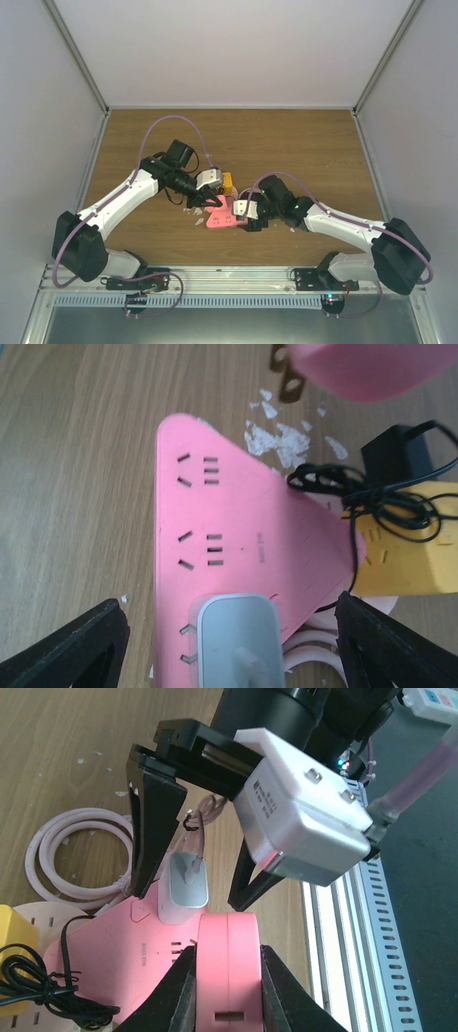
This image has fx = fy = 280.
**Question:** Estimate the camera's range to the white plug @ (184, 889).
**Answer:** 188 millimetres.

**Question:** Next, the distance between the round pink plug @ (227, 960) and the metal rail @ (372, 960).
**Answer:** 312 millimetres.

**Question:** Has the round pink plug @ (227, 960) got more than 52 millimetres of space between it and the camera?
**Answer:** Yes.

**Question:** Estimate the depth separation of the metal rail @ (372, 960) relative to the spot at pixel (41, 894).
**Answer:** 75 millimetres.

**Question:** Tell me the distance between the camera and the spot at pixel (432, 990).
**Answer:** 325 millimetres.

**Question:** Let me check the distance from the spot at pixel (400, 742) to the white plug @ (184, 889).
**Answer:** 573 millimetres.

